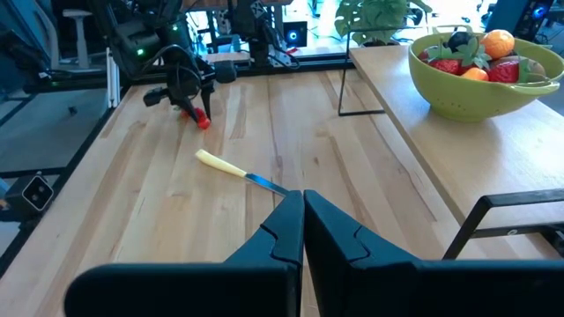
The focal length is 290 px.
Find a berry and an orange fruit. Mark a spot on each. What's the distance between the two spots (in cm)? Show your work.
Berry: at (504, 73), depth ≈ 27.4 cm
Orange fruit: at (498, 40), depth ≈ 28.9 cm
Difference in the image plane ≈ 3.8 cm
Depth difference = 28.9 - 27.4 = 1.5 cm
Total distance = sqrt(difference in the image plane^2 + depth difference^2) = sqrt(3.8^2 + 1.5^2) = 4.1 cm
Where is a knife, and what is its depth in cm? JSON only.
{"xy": [210, 159], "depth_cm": 51.3}
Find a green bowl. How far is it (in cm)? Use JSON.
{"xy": [469, 100], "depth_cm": 28.6}
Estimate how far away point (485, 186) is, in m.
0.267
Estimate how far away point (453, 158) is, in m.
0.298
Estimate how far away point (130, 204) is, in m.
0.454
